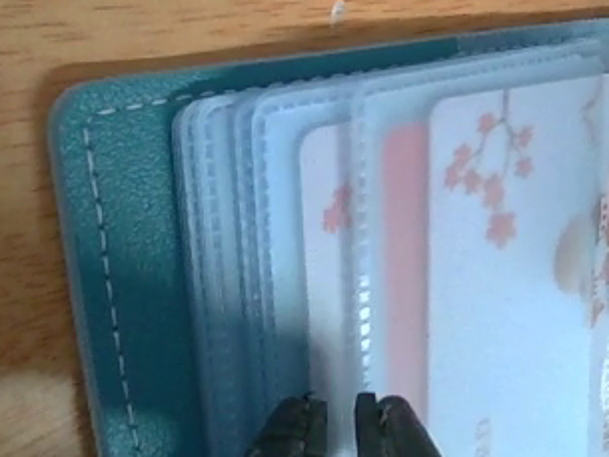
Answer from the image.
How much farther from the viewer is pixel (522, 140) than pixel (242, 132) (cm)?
2.4 cm

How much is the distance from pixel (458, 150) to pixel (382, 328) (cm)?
2.5 cm

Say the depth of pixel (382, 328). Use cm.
10.2 cm

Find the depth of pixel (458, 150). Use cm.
10.3 cm

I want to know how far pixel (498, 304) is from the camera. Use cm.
11.4 cm

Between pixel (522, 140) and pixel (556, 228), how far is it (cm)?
1.7 cm

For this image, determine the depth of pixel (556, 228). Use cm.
11.9 cm

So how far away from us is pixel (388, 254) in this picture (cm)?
9.9 cm

